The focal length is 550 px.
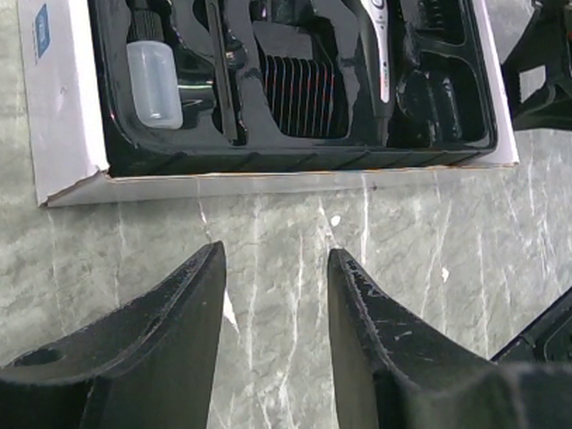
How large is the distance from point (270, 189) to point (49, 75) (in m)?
0.118

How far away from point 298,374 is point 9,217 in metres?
0.156

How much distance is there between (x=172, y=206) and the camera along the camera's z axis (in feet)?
0.824

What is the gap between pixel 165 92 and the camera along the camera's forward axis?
0.647ft

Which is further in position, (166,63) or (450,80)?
(450,80)

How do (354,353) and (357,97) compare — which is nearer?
(354,353)

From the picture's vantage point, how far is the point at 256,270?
276mm

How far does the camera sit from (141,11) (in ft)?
0.644

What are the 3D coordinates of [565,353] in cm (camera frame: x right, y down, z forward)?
(23.2, 11.5, 45.2)

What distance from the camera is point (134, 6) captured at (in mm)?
196

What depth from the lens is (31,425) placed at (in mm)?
50

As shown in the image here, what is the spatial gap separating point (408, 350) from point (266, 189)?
0.651ft

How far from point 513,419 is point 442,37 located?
1.084 ft

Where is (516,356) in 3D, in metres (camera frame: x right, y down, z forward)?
(0.174, 0.107, 0.413)

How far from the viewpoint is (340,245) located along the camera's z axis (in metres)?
0.317

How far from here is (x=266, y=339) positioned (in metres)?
0.274

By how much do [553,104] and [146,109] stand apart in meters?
0.331

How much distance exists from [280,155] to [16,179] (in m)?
0.102

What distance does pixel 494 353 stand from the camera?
40.1 cm

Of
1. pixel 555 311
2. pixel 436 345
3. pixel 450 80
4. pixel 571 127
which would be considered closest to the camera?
pixel 436 345

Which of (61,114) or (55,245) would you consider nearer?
(61,114)

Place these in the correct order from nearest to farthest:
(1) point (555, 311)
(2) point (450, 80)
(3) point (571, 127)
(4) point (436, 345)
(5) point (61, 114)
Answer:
1. (4) point (436, 345)
2. (5) point (61, 114)
3. (2) point (450, 80)
4. (3) point (571, 127)
5. (1) point (555, 311)

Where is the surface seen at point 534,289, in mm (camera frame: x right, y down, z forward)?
(208, 62, 455)
